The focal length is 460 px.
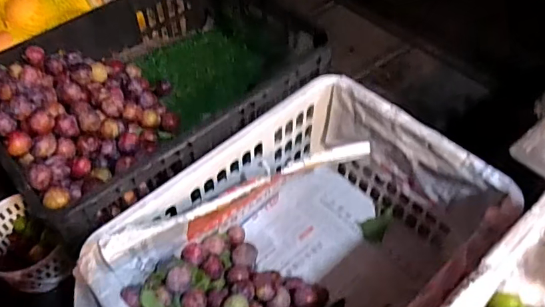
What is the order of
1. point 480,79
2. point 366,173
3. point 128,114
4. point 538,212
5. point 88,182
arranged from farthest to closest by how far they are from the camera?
point 480,79 → point 366,173 → point 128,114 → point 88,182 → point 538,212

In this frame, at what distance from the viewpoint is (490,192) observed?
608 millimetres

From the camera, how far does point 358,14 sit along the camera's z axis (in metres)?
1.50

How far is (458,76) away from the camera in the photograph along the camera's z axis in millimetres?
1380

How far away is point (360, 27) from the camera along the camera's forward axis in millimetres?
1490

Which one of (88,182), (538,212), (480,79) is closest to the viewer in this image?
(538,212)

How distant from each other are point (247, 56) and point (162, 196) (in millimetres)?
402

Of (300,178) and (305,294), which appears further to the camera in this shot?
(300,178)

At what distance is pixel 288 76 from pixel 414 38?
2.828ft

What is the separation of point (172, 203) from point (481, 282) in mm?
362

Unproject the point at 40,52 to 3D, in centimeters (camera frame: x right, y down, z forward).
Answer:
(-36.4, -15.8, 69.7)

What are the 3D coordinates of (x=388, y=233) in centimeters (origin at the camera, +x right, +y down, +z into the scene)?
(19.3, 13.3, 79.1)

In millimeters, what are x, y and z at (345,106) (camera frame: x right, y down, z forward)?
(113, -74, 724)

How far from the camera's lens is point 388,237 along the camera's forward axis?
2.596 feet

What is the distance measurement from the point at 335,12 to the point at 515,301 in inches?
43.68

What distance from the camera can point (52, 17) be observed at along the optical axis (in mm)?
886

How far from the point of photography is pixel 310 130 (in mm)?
783

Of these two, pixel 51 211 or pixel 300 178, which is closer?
pixel 51 211

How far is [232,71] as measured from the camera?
2.823 ft

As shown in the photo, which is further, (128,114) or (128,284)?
(128,114)

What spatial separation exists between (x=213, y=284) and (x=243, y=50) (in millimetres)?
462

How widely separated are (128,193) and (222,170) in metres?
0.13

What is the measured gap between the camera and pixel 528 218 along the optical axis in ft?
1.57
